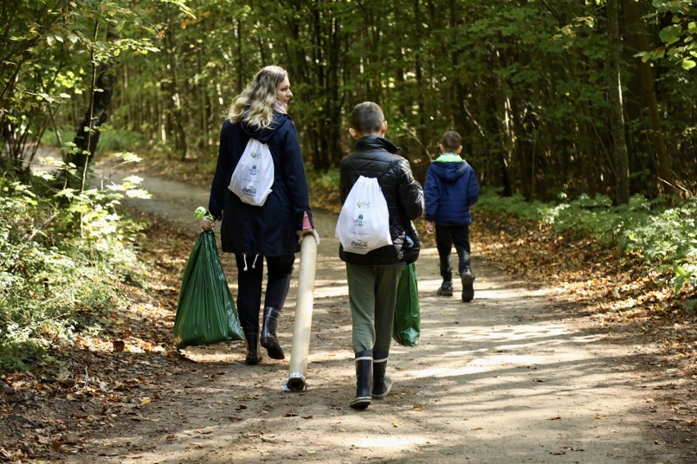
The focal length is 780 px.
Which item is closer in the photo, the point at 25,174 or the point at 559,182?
the point at 25,174

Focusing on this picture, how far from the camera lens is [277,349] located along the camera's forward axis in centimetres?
662

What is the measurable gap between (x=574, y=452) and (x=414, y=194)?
1969 mm

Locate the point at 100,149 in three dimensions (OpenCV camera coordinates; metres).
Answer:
(-12.20, -4.08, 38.50)

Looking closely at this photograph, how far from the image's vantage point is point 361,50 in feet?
69.9

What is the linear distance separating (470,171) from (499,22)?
21.1 feet

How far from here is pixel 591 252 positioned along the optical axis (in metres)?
11.4

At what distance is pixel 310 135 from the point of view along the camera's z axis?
2672cm

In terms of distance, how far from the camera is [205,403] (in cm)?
561

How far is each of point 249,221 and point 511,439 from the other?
2696 mm

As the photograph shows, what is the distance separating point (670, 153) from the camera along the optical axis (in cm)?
1509

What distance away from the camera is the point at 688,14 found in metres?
9.81

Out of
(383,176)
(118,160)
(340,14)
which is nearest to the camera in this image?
(383,176)

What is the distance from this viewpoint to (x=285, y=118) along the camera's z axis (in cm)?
625

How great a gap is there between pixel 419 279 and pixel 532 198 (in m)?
7.36

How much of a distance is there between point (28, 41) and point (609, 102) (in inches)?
393

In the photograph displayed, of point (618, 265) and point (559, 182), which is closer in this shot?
point (618, 265)

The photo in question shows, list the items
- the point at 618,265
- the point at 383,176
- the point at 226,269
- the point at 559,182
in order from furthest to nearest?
the point at 559,182, the point at 226,269, the point at 618,265, the point at 383,176

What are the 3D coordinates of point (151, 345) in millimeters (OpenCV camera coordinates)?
(-1778, 1031, 7078)

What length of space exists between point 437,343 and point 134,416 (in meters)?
3.10

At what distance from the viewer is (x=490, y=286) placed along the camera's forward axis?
1075 centimetres

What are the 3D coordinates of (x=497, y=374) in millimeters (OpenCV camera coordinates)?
(1192, 1140, 6254)

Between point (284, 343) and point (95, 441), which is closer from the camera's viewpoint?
point (95, 441)
